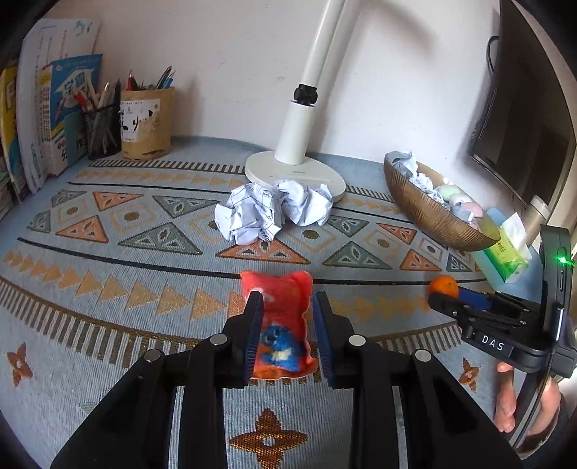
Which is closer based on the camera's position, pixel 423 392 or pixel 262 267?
pixel 423 392

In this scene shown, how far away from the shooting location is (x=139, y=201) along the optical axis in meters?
0.218

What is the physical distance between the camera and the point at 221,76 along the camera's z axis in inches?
11.69

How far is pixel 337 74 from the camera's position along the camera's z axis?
309 millimetres

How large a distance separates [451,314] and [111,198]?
393mm

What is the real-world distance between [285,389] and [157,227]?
185 mm

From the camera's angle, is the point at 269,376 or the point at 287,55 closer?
the point at 269,376

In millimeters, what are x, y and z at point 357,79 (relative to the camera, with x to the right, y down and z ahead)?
(132, -298, 316)

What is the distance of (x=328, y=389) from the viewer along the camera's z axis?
0.122m

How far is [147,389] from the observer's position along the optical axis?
1.84 inches

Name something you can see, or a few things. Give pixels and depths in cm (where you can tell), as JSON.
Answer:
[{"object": "mandarin", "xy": [444, 286], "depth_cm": 18.5}, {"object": "red snack packet", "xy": [280, 325], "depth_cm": 11.6}, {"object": "dark monitor", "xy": [523, 126]}]

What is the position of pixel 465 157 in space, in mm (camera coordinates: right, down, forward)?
(485, -225, 420)

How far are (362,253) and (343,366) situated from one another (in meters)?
0.187

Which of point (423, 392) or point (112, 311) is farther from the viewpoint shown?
point (112, 311)

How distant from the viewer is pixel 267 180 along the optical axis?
0.920 ft

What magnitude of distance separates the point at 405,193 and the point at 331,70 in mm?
254

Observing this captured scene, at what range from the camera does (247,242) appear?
201 millimetres

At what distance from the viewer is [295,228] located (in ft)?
0.803
